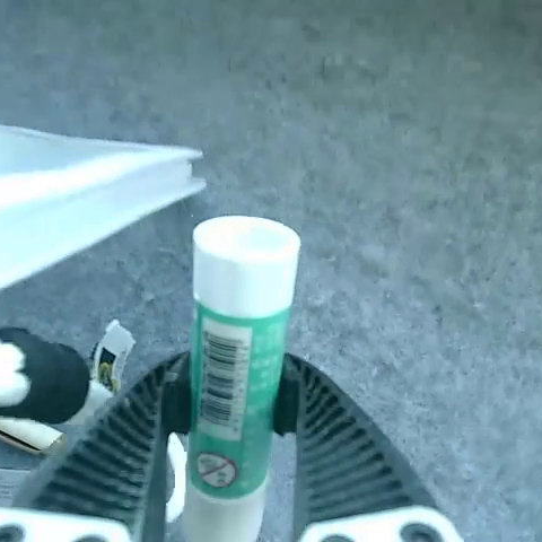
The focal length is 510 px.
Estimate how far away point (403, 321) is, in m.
0.251
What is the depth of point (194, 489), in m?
0.125
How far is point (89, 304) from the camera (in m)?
0.262
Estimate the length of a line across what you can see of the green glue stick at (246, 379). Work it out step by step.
Physical size ≈ 1.9 cm
Endpoints: (192, 377), (279, 381)
Size in pixels = sqrt((279 - 192)^2 + (381 - 377)^2) = 87 px
